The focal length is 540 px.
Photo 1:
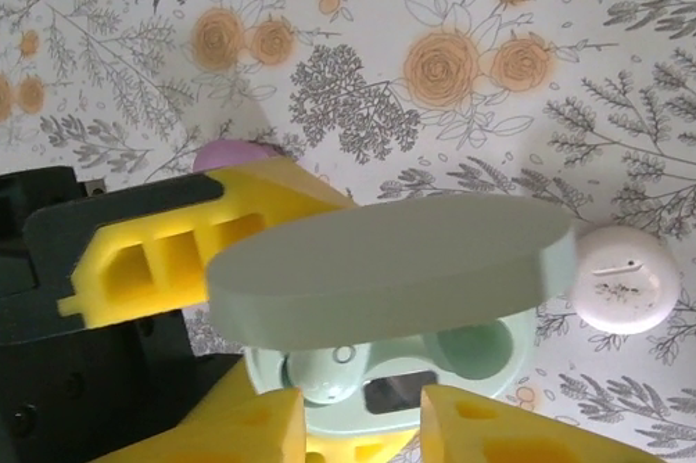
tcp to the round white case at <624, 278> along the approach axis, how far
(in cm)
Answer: approximately 13.4 cm
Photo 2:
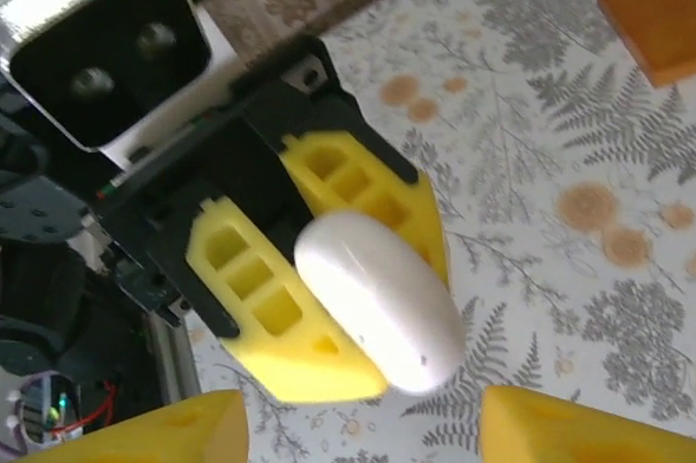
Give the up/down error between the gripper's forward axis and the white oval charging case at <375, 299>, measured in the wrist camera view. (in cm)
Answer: 0.4 cm up
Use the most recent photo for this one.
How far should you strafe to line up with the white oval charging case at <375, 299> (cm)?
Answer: 0.3 cm to the right
